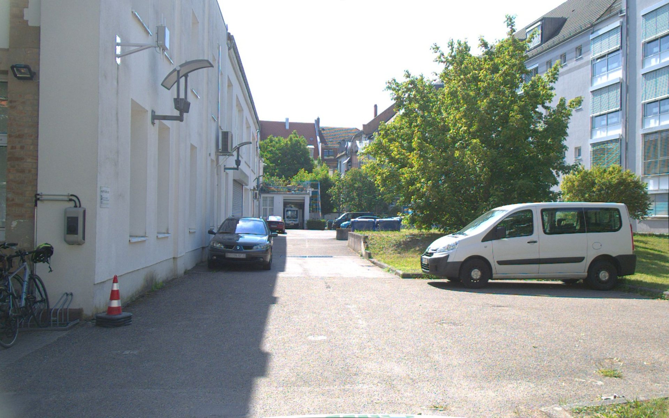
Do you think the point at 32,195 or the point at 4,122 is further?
the point at 4,122

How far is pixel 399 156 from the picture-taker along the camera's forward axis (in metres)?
22.8

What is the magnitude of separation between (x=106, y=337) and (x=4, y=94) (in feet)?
13.6

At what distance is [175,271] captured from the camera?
13.0 meters

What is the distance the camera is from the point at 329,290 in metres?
11.5

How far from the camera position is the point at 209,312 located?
851 centimetres

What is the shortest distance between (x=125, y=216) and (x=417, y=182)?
42.8 ft

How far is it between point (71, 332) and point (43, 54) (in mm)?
3607

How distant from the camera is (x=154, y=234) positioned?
11.1 metres

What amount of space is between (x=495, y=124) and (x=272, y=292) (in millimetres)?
13011

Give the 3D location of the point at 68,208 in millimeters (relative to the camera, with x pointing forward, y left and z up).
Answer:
(7575, 3660, -43)

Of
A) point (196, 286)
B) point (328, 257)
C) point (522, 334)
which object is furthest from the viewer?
point (328, 257)

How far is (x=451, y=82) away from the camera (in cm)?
2337

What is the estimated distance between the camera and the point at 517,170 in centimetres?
2075

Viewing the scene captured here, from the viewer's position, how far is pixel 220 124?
21.9 metres

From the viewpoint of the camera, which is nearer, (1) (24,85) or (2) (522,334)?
(2) (522,334)

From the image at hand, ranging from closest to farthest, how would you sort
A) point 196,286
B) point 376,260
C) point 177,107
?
1. point 177,107
2. point 196,286
3. point 376,260

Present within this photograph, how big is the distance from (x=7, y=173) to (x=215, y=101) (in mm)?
12220

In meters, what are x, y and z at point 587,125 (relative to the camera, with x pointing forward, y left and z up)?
(34.98, -15.41, 4.77)

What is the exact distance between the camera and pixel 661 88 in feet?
95.2

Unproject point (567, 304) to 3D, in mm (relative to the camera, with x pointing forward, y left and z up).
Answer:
(9940, -4020, -1672)

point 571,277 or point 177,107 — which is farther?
point 571,277

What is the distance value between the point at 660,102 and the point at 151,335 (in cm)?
3341
